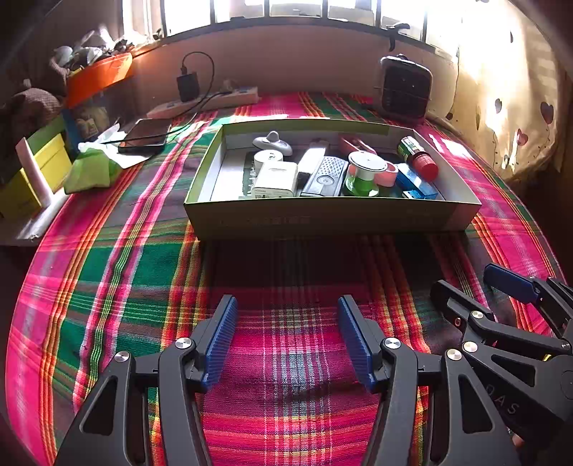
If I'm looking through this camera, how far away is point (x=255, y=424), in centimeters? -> approximately 8.3 centimeters
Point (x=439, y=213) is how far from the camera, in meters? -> approximately 0.144 meters
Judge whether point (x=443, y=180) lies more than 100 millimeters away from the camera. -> yes
